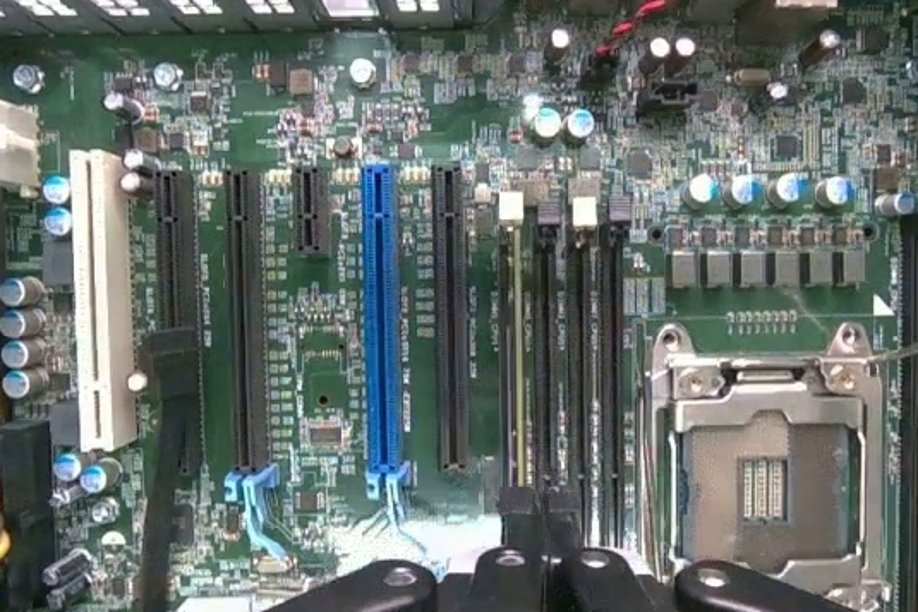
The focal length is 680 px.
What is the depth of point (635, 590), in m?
0.099
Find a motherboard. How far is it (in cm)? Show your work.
Pixel: (467, 264)
Edges: (18, 356), (902, 287)
Size in pixels = √((902 - 18)² + (356 - 287)²) = 887 px
Actual size ≈ 26.9 cm
Depth = focal length × actual size / size in pixels = 680 × 26.9 / 887 = 20.6 cm
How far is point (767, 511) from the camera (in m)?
0.209
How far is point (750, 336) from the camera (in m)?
0.208
